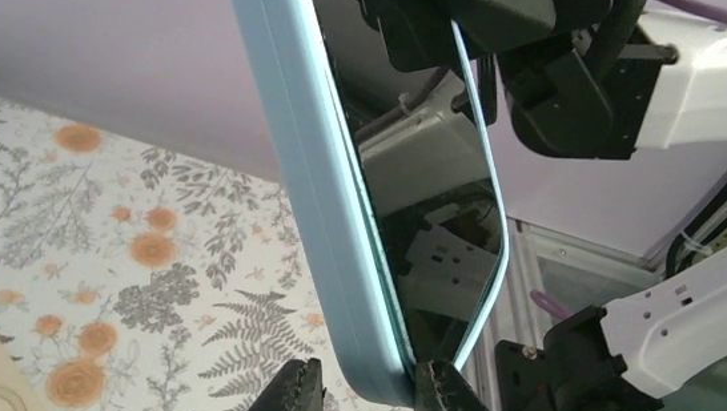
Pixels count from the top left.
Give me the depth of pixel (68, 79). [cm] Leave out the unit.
66.9
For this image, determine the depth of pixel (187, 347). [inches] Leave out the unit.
19.5
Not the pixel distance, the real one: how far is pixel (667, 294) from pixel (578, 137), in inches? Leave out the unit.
8.9
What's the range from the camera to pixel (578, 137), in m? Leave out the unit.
0.265
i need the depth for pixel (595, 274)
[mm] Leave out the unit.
763
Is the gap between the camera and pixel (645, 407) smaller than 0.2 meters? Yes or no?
No
